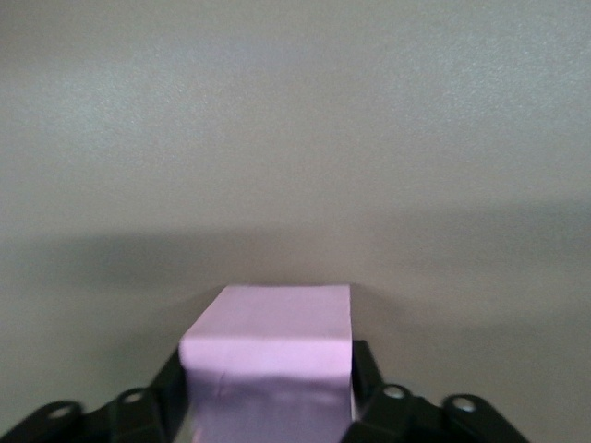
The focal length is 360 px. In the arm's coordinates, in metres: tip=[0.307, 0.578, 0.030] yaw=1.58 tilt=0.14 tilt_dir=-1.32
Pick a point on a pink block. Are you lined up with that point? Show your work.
Pink block: at (267, 360)
Spot straight below the gripper: (274, 352)
Gap right in the image ~ 0.004 m
Gap up in the image ~ 0.016 m, ignoring height (the point only appears below the landing spot because of the viewpoint)
Image right, in the arm's axes = (cos(yaw), sin(yaw)) = (cos(1.58), sin(1.58)) = (-0.009, 1.000)
Image up, in the arm's axes = (-sin(yaw), cos(yaw)) = (-1.000, -0.009)
Move = gap right * image right + gap up * image up = 0.004 * (-0.009, 1.000) + 0.016 * (-1.000, -0.009) = (-0.016, 0.004) m
Goal = tip + move = (0.307, 0.578) + (-0.016, 0.004) = (0.291, 0.582) m
Distance to move = sqrt((-0.016)**2 + 0.004**2) = 0.016 m
Lined up (within 0.02 m)? 0.016 < 0.02, so yes
